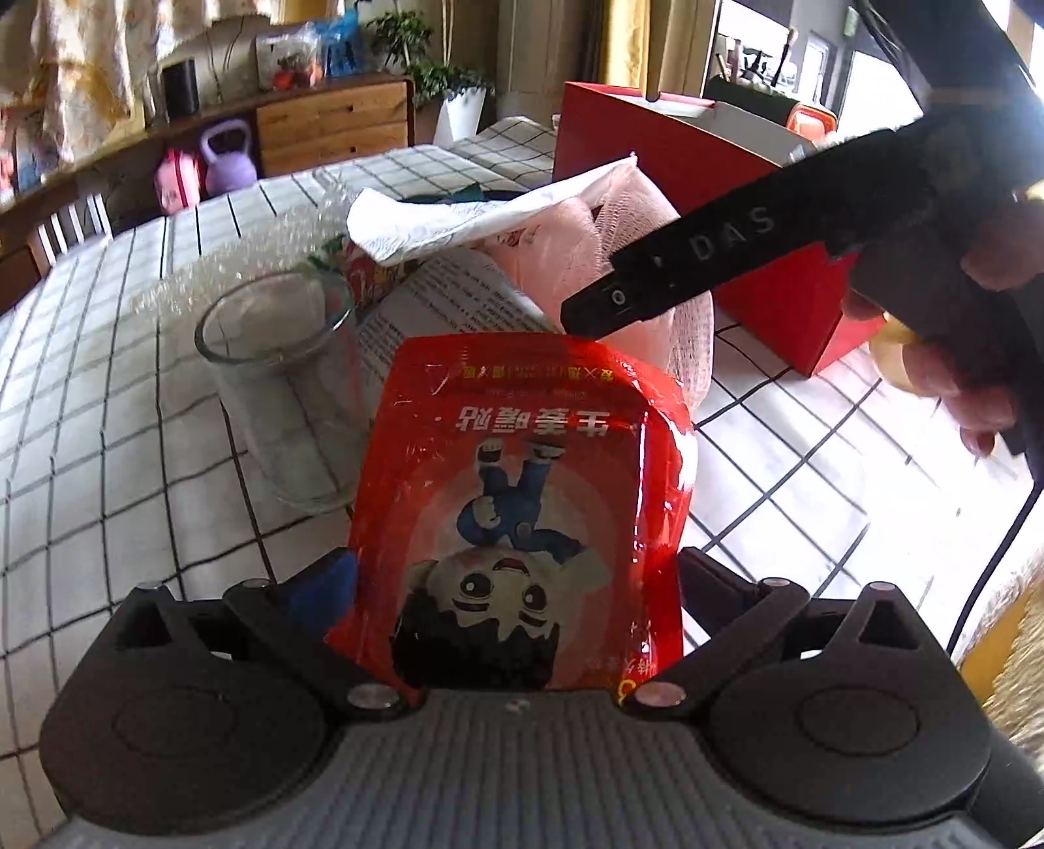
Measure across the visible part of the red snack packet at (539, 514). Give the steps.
Real size ~ 9.4 cm
Opposite edges: (356, 502), (683, 525)
Apparent size = sqrt((683 - 356)**2 + (525 - 502)**2) = 328 px
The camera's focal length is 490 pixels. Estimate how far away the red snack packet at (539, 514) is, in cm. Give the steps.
Depth = focal length * real size / apparent size = 490 * 9.4 / 328 = 14.0 cm
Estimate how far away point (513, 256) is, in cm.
18.2
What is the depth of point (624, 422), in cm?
13.3
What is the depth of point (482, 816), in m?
0.040
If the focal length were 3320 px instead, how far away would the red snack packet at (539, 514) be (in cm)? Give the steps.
Depth = focal length * real size / apparent size = 3320 * 9.4 / 328 = 95.1 cm
